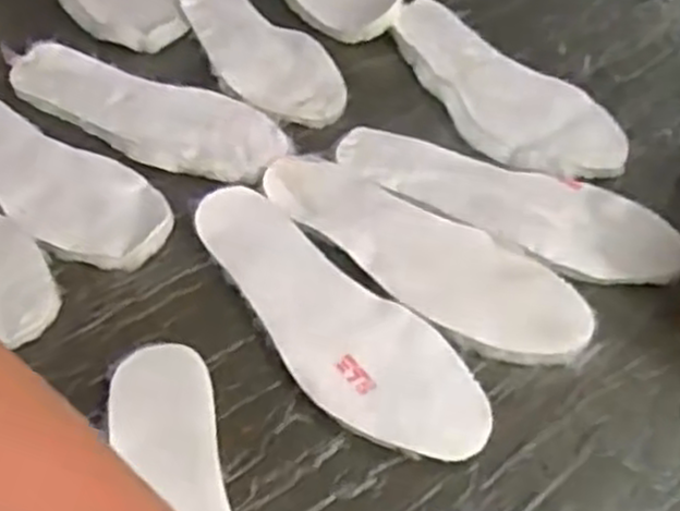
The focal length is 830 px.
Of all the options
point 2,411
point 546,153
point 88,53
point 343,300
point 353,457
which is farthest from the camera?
point 88,53

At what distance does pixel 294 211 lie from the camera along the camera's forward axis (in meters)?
0.651

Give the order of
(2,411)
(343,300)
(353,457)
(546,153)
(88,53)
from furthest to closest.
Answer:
(88,53) > (546,153) > (343,300) > (353,457) > (2,411)

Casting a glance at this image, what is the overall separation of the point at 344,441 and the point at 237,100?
0.331 metres

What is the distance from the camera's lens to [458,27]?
0.803 metres

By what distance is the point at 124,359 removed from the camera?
0.565 m

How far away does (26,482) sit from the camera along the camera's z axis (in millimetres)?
335

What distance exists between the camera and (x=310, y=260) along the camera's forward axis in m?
0.618

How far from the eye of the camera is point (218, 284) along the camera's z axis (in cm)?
61.7

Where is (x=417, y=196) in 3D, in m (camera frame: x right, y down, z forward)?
(0.062, -0.047, 0.660)

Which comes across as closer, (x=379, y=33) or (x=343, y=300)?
(x=343, y=300)

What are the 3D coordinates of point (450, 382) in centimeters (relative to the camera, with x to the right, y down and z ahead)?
(7.2, 8.3, 54.8)

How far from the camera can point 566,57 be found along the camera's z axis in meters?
0.783

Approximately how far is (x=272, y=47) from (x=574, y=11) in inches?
12.80

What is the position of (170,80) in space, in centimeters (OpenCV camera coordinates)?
(-15.4, -15.9, 74.8)

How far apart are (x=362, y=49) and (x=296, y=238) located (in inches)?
10.17

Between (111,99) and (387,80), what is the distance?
0.837 ft

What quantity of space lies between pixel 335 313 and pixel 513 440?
0.146m

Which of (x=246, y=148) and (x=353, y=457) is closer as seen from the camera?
(x=353, y=457)

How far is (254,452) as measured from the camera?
535 millimetres

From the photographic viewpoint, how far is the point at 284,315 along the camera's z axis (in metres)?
0.583

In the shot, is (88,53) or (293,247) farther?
(88,53)

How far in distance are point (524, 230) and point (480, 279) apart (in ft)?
0.189
